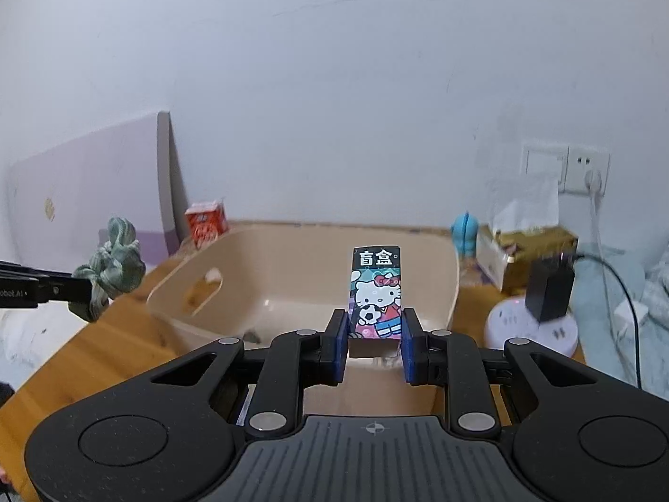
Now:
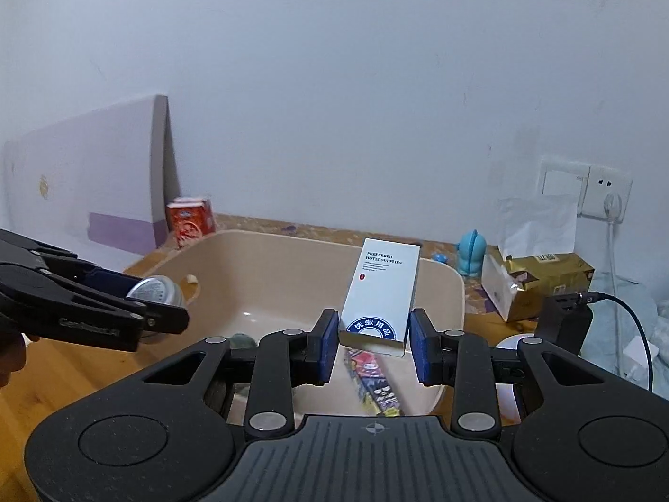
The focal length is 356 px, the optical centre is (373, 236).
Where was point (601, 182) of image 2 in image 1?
[580, 160]
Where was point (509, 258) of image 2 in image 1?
[499, 233]
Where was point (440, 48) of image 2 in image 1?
[422, 50]
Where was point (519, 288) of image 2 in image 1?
[509, 260]
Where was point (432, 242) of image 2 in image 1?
[429, 227]
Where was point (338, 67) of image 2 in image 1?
[329, 73]
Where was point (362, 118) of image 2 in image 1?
[355, 119]
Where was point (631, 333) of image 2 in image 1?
[620, 297]
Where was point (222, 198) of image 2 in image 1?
[229, 204]
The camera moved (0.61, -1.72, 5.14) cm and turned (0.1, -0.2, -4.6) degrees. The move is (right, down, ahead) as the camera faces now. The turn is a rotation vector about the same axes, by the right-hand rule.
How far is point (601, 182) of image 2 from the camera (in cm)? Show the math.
In image 1: (580, 160)
Lens distortion: too large to triangulate
Depth: about 49.4 cm
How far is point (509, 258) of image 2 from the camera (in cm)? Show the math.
In image 1: (499, 233)
Lens distortion: too large to triangulate
Depth: about 43.0 cm
